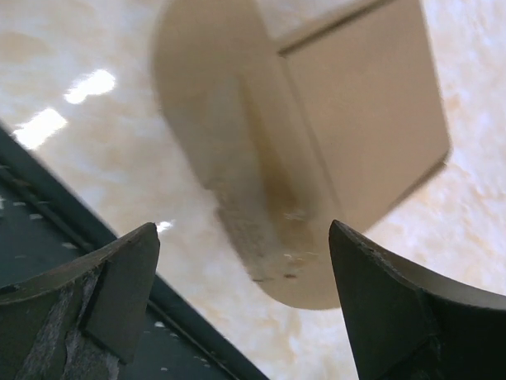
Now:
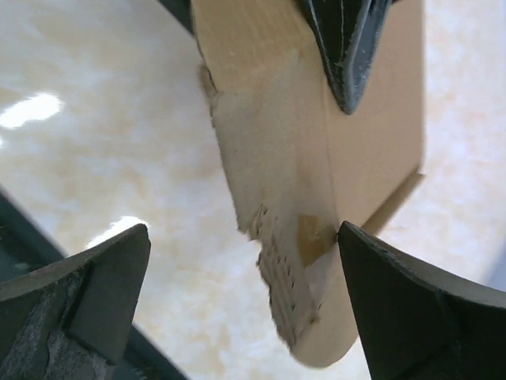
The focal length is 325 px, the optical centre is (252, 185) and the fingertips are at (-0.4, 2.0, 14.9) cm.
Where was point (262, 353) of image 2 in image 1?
[336, 340]
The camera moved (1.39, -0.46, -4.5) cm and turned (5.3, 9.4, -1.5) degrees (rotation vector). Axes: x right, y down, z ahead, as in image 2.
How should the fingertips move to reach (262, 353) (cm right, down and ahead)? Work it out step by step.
In image 1: (336, 340)
Lens distortion: small
Without the rotation = (336, 340) rotated by (-5.3, -9.4, 1.5) degrees = (279, 375)
Parallax in y = 375 - 353 = 22 px
Pixels from centre = 375 - 185 = 190 px
Depth = (focal length * move down - pixels from centre * move ahead) / parallax = (325 * (-0.46) - 190 * (-4.5)) / 22 = (-149.5 - (-855)) / 22 = 705.5 / 22 = 32.1 cm
Right of the camera ≈ 1.0 cm
Down from the camera ≈ 16.8 cm
From the fingertips = (right, down, depth) - fingertips = (1.0, 16.8, 32.1) - (-0.4, 2.0, 14.9) = (1.4, 14.8, 17.2) cm
Would the fingertips close on that exact spot? no
